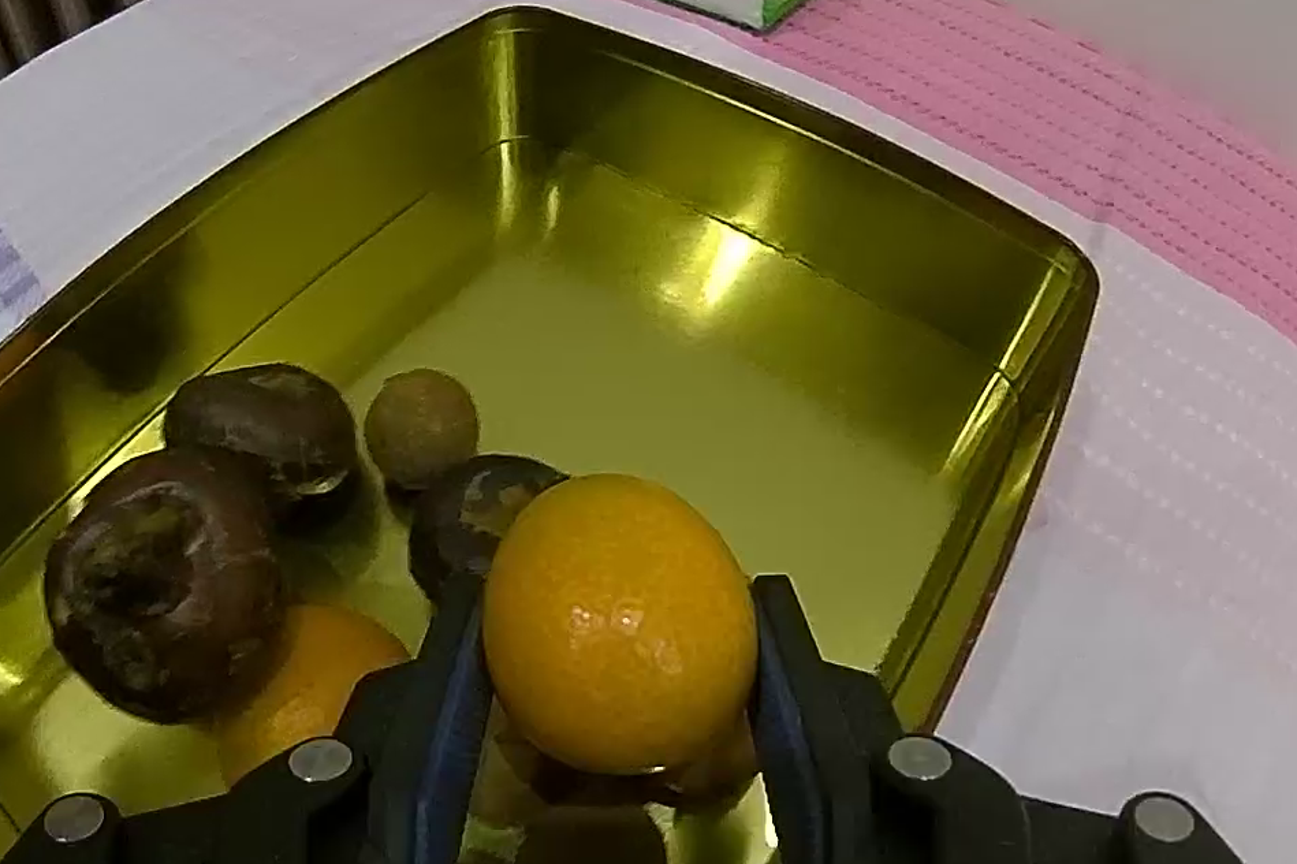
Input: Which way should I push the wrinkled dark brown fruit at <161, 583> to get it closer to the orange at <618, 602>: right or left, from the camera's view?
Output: right
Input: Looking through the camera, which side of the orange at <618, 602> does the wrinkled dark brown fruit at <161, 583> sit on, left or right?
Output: left
